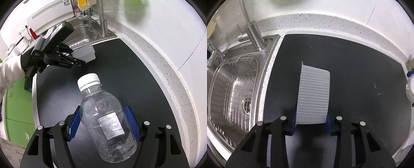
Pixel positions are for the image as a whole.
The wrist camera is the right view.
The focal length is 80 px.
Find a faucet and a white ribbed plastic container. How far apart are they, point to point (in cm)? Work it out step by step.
Faucet: at (255, 35), depth ≈ 14.0 cm
White ribbed plastic container: at (313, 94), depth ≈ 9.1 cm
Gap across the image ≈ 20.3 cm
Depth gap = 14.0 − 9.1 = 4.9 cm
Straight-line distance = √(gap across the image² + depth gap²) = √(20.3² + 4.9²) = 20.9 cm
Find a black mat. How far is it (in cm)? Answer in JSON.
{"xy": [355, 72], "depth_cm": 16.5}
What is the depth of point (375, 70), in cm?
17.5
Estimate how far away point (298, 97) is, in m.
0.086
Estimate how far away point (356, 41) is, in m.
0.217
